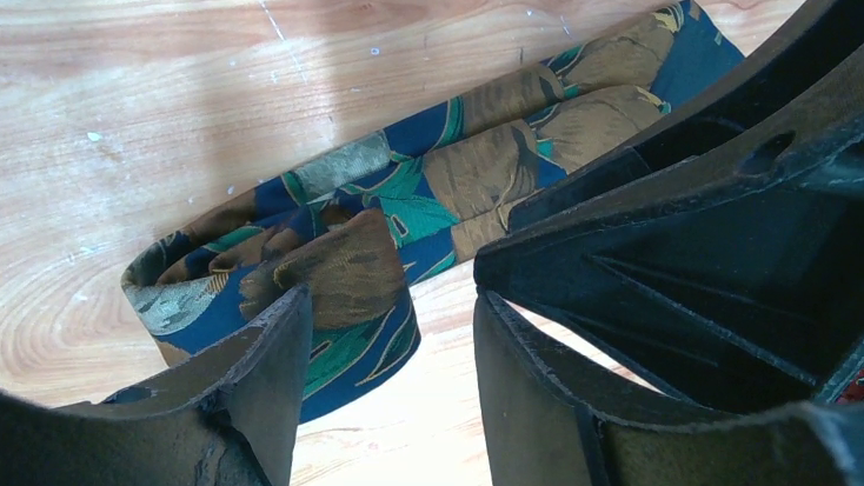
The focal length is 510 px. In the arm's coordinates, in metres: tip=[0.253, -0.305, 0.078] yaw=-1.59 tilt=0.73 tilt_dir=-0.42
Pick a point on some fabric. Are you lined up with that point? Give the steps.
Fabric: pixel (356, 226)
Where the gripper would land if lowered straight down: (382, 289)
Gap right in the image ≈ -0.007 m
Gap up in the image ≈ 0.019 m
Image right, in the arm's axes = (cos(yaw), sin(yaw)) = (cos(-1.59), sin(-1.59)) = (-0.019, -1.000)
Image up, in the arm's axes = (-sin(yaw), cos(yaw)) = (1.000, -0.019)
Move = gap right * image right + gap up * image up = -0.007 * (-0.019, -1.000) + 0.019 * (1.000, -0.019) = (0.019, 0.007) m
Target = tip + move = (0.253, -0.305) + (0.019, 0.007) = (0.272, -0.298) m
Distance to move = sqrt(0.019^2 + 0.007^2) = 0.02025 m
Lined up (within 0.02 m)? 0.02025 >= 0.02, so no
